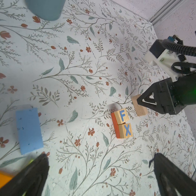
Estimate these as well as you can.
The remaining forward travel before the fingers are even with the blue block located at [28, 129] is 68 millimeters.
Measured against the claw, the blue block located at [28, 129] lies left.
